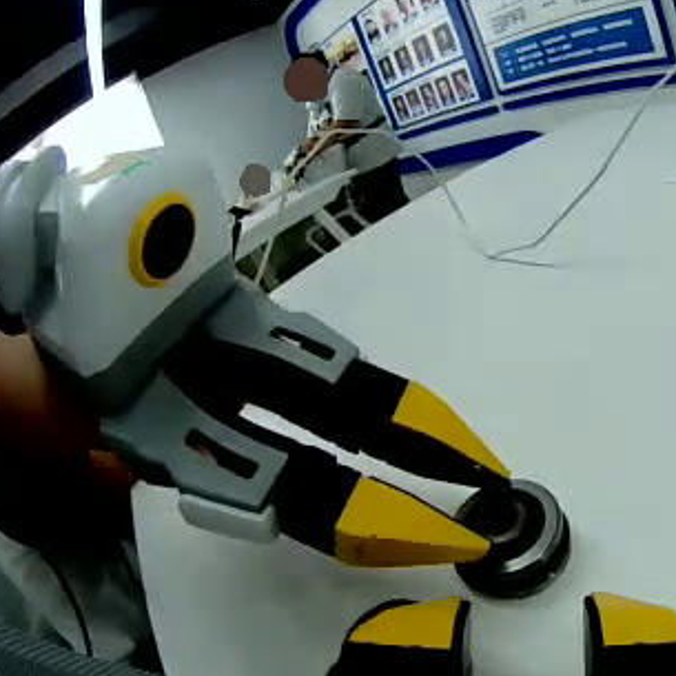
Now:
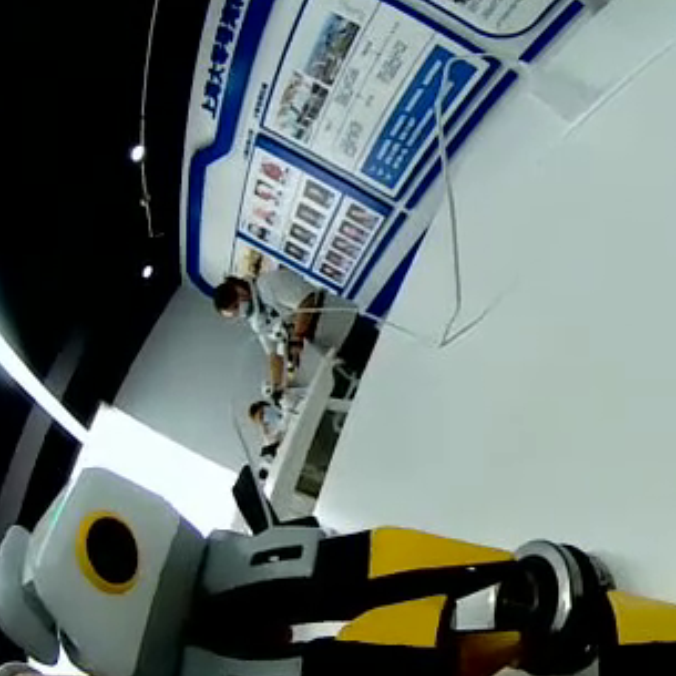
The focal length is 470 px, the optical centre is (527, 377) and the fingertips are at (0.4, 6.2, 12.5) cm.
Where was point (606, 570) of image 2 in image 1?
[566, 539]
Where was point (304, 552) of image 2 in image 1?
[334, 359]
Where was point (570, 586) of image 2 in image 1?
[550, 540]
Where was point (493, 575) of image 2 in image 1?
[483, 481]
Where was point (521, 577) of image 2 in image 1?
[509, 502]
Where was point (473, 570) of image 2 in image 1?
[477, 469]
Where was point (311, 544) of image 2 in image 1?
[345, 355]
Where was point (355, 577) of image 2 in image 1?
[372, 410]
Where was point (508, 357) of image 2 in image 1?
[556, 320]
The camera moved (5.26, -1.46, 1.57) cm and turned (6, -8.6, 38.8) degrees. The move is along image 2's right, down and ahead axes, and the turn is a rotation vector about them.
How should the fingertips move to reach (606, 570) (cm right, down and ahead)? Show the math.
Same point in image 1: (566, 539)
Lens distortion: significant, but it mostly cancels in the depth
With the camera's turn undone = (566, 539) rotated by (-6, 8.6, -38.8) degrees = (755, 510)
Disparity in x = 755 − 606 = 149 px
Pixels from centre = 755 − 527 = 228 px
Depth = (focal length × move right − pixels from centre × move ahead) ÷ disparity = (470 × 5.26 − 228 × 1.57) ÷ 149 = (2472.2 − 357.96) ÷ 149 = 2114.24 ÷ 149 = 14.2 cm
Right of the camera ≈ 2.6 cm
Down from the camera ≈ 6.3 cm
Offset = (right, down, depth) − fingertips = (2.6, 6.3, 14.2) − (0.4, 6.2, 12.5) = (2.2, 0.1, 1.7) cm
Would the fingertips close on that exact spot? no
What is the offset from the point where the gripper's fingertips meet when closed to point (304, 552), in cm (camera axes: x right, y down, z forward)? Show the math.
Same point in image 1: (334, 359)
Lens distortion: too large to triangulate
Estimated depth ≈ 14.2 cm
Right of the camera ≈ -7.7 cm
Down from the camera ≈ 6.1 cm
Offset = (right, down, depth) − fingertips = (-7.7, 6.1, 14.2) − (0.4, 6.2, 12.5) = (-8.1, -0.1, 1.7) cm
Would the fingertips close on that exact spot? no
